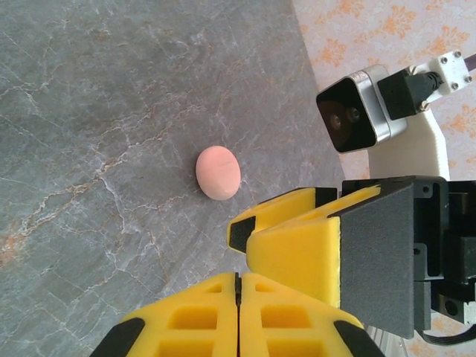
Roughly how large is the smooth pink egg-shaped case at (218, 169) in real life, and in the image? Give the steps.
Actual span ≈ 4.8 cm
Edge pixels: (218, 146), (218, 200)
Span in pixels = 200 − 146 = 54 px
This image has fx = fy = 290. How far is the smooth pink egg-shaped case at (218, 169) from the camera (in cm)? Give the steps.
Depth = focal length × actual span / span in pixels = 290 × 4.8 / 54 = 25.8 cm
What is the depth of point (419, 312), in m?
0.119
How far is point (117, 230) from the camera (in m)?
0.192
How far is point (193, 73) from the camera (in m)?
0.285
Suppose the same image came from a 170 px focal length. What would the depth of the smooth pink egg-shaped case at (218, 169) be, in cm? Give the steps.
Depth = focal length × actual span / span in pixels = 170 × 4.8 / 54 = 15.1 cm
